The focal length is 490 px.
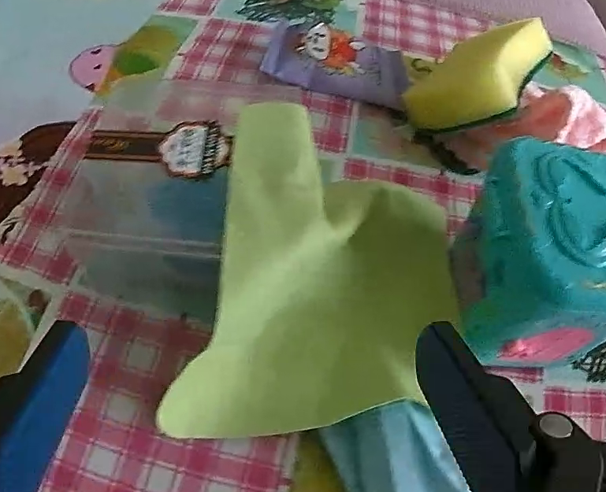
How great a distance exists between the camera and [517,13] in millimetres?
434

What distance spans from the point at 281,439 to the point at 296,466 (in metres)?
0.014

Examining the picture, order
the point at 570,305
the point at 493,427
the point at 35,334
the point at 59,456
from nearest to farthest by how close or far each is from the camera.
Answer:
the point at 493,427
the point at 570,305
the point at 59,456
the point at 35,334

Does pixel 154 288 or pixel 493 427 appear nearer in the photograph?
pixel 493 427

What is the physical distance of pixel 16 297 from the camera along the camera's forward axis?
212mm

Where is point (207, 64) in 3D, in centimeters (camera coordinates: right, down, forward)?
(-6.5, -12.6, 31.6)

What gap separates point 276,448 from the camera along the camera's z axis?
0.194 m

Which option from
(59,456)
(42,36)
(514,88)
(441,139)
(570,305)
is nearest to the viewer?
(570,305)

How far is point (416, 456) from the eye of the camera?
0.176 meters

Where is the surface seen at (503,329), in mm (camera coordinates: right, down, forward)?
(82, 35, 183)

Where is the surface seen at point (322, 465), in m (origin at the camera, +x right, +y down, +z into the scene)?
(0.010, 0.094, 0.192)

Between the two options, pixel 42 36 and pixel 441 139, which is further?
pixel 42 36

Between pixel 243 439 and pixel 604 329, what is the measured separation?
0.519ft

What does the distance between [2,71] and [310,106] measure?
233mm

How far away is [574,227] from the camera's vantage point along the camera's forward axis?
0.159 metres

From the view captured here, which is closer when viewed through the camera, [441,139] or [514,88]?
[514,88]

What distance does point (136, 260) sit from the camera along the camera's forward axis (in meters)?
0.190

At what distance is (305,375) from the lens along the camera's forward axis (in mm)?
182

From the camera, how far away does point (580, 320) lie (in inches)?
6.44

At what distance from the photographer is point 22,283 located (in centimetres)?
21.7

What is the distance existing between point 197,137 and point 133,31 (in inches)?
7.76

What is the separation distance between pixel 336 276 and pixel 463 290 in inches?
2.43

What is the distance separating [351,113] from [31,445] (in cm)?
27.2
